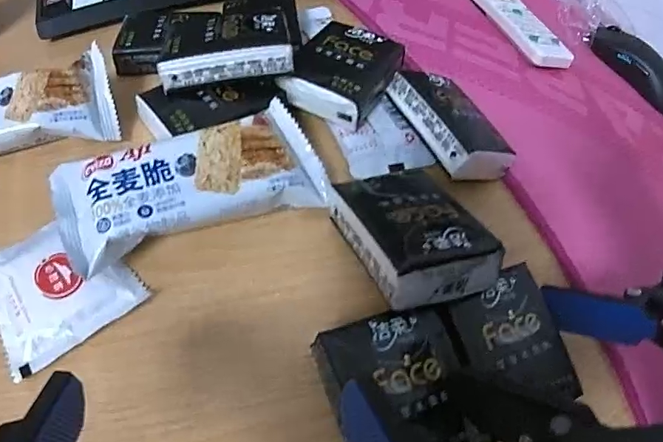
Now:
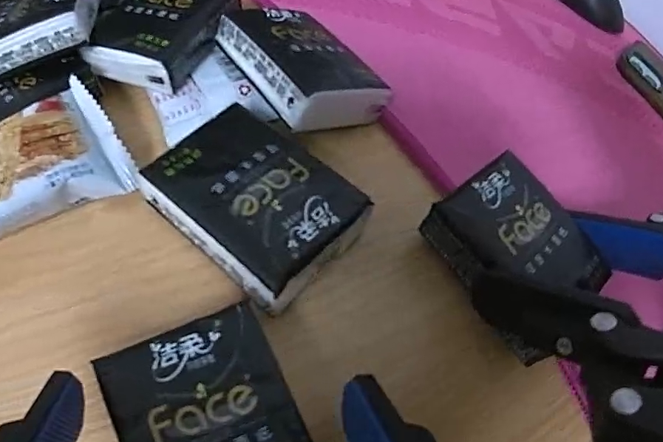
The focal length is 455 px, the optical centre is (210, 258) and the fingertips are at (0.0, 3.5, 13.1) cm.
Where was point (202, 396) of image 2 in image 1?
[407, 364]
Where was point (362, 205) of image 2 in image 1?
[495, 248]
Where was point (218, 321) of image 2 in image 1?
[411, 311]
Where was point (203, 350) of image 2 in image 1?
[407, 330]
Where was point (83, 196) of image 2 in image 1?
[286, 203]
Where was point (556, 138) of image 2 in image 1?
[624, 208]
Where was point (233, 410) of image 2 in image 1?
[426, 376]
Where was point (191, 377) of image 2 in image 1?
[400, 349]
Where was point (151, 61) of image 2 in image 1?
[346, 101]
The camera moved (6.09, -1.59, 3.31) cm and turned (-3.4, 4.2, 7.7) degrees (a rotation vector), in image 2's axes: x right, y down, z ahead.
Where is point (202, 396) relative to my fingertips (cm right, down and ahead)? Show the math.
Same point in image 1: (407, 364)
Lens distortion: too large to triangulate
Estimated depth ≈ 11.3 cm
Right of the camera = (x − centre x) × depth / focal length = (202 − 210) × 11.3 / 455 = -0.2 cm
Down from the camera = (y − centre y) × depth / focal length = (396 − 258) × 11.3 / 455 = 3.4 cm
Offset = (right, down, depth) − fingertips = (-0.2, 3.4, 11.3) − (0.0, 3.5, 13.1) = (-0.2, -0.1, -1.8) cm
Between the fingers? yes
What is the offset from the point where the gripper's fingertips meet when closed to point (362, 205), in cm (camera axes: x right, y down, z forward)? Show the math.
Same point in image 1: (495, 248)
Lens distortion: too large to triangulate
Estimated depth ≈ 13.5 cm
Right of the camera ≈ 4.7 cm
Down from the camera ≈ -1.6 cm
Offset = (right, down, depth) − fingertips = (4.7, -1.6, 13.5) − (0.0, 3.5, 13.1) = (4.7, -5.1, 0.4) cm
Between the fingers? no
